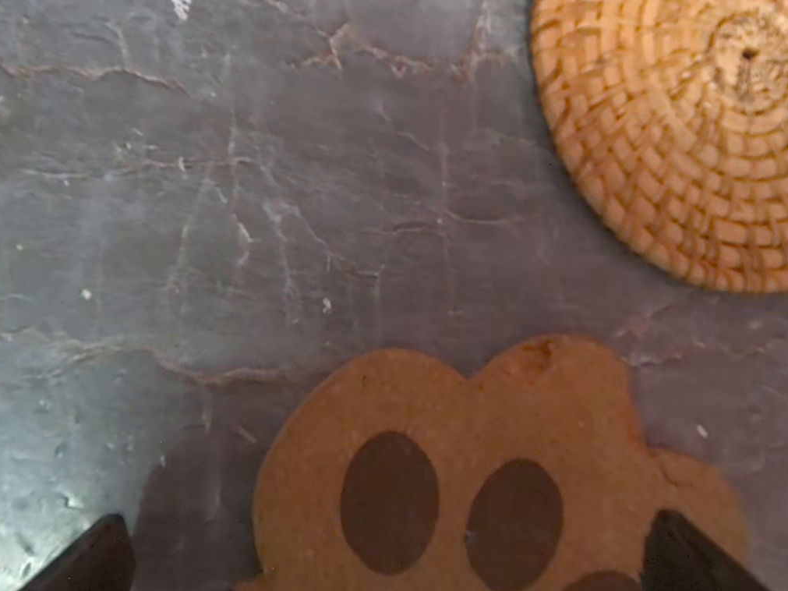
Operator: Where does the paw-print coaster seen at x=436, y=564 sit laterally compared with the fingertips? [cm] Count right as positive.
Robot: 1.2
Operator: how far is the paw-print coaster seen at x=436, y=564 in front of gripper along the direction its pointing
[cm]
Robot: 0.6
